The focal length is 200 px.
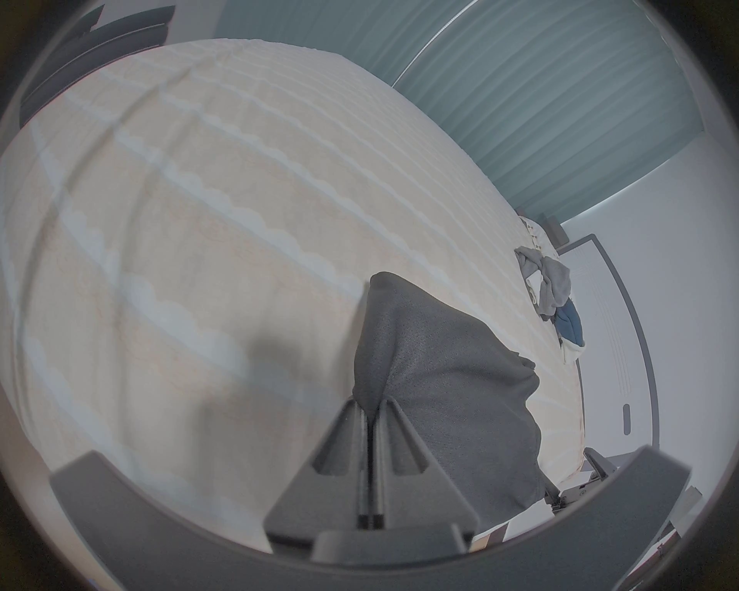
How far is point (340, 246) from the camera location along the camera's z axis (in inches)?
6.02

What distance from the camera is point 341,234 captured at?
15.7cm

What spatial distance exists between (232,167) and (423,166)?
337mm

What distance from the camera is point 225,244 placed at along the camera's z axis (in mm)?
103

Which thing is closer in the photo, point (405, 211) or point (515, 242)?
point (405, 211)

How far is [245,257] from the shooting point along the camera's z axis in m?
0.108

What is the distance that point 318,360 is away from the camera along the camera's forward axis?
11.2cm

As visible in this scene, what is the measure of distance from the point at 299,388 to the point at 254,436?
0.034 m

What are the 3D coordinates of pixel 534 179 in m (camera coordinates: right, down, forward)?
(1.272, -0.887, 1.105)

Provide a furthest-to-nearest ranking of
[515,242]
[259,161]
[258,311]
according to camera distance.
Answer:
[515,242] > [259,161] > [258,311]

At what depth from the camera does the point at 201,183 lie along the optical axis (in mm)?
103

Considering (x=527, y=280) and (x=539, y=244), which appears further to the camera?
(x=539, y=244)

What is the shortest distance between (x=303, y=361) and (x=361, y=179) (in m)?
0.195

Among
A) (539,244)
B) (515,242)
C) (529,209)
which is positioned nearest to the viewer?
(515,242)

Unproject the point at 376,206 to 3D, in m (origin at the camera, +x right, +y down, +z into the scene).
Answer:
(0.009, -0.093, 0.199)

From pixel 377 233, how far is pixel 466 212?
0.966ft

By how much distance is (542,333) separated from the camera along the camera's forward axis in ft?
1.435

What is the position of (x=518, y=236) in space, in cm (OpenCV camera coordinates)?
(65.3, -26.0, 72.4)

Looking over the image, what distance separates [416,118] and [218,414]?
93.3 centimetres

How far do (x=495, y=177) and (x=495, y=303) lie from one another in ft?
4.926

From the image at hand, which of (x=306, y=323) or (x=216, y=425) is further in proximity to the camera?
(x=306, y=323)

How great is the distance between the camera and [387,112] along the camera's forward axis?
402 mm

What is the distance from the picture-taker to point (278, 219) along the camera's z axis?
13.0 cm
